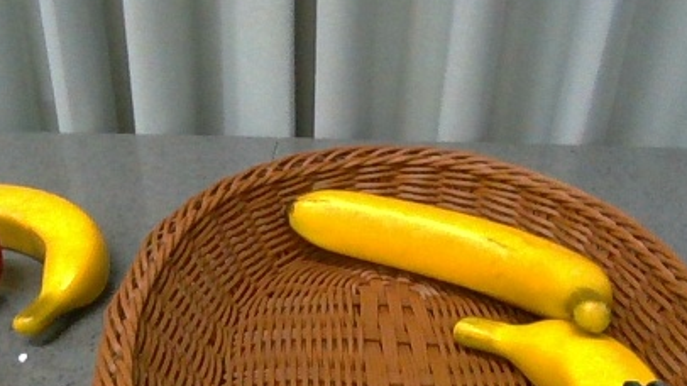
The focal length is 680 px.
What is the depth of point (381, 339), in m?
0.36
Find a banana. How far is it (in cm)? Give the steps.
Location: (494, 259)
Endpoints: (295, 199), (612, 298)
Apparent size = sqrt((612 - 295)^2 + (298 - 199)^2) = 332 px
Actual size ≈ 17.9 cm
Distance from the camera = focal length * actual size / apparent size = 680 * 17.9 / 332 = 36.7 cm
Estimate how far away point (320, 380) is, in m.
0.33
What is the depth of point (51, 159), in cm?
60.5
